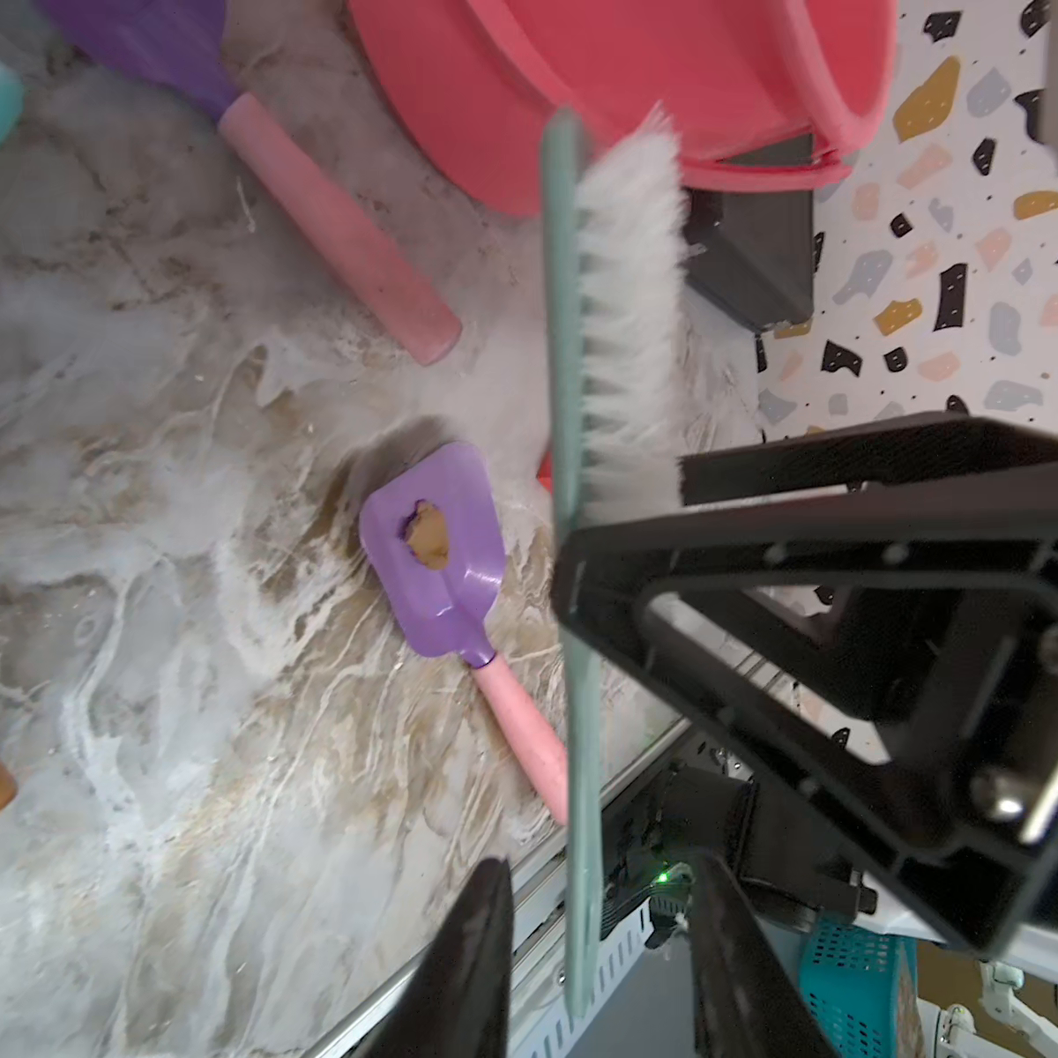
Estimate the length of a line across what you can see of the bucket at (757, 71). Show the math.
Actual size ≈ 20.4 cm
Opposite edges: (393, 107), (883, 107)
Size in the image = 883 - 393 = 490 px
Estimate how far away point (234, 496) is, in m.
0.22
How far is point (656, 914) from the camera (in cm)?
44.1
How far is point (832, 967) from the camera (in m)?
0.67
